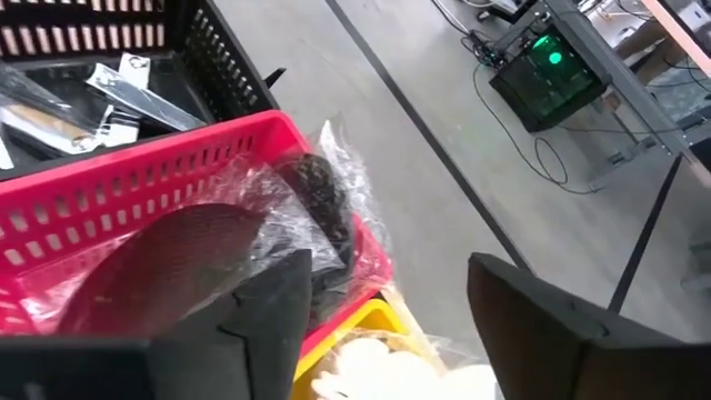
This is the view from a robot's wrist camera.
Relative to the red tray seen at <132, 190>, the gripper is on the right.
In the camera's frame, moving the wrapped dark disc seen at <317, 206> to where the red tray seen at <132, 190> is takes 0.086 m to the left, 0.007 m up and 0.005 m back.
